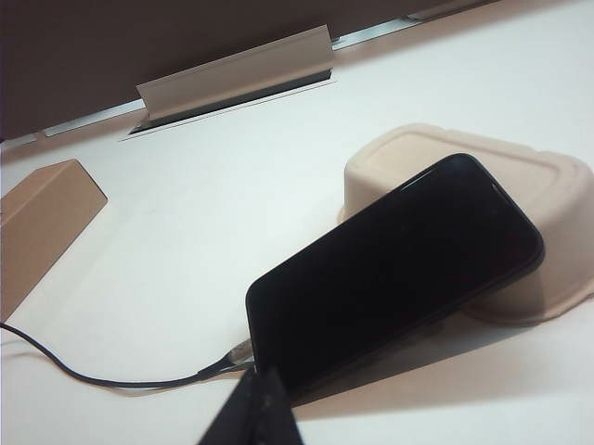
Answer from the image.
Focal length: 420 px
(1) From the camera's point of view, is the charging port at 251,350 more than 130 millimeters away?
Solution: yes
(2) From the camera's point of view, is the pale moulded tray at 547,199 more than 500 millimeters away?
Solution: no
(3) From the camera's point of view, is pixel 380,73 more than 1000 millimeters away?
Solution: no
(4) From the camera's point of view, is pixel 403,355 more than 100 millimeters away?
Solution: yes
